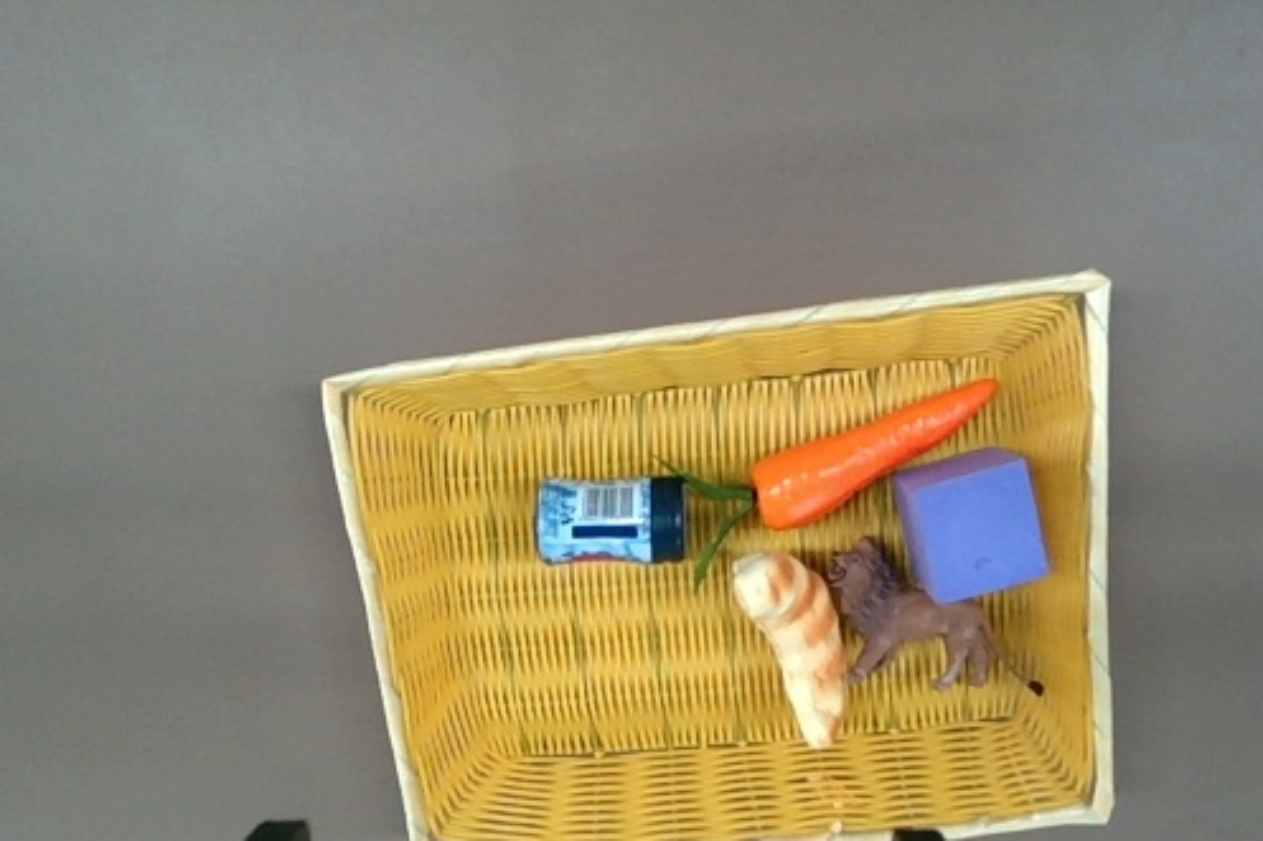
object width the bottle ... 1.6in
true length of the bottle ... 3.1in
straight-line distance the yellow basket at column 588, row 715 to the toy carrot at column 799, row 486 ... 7.6in
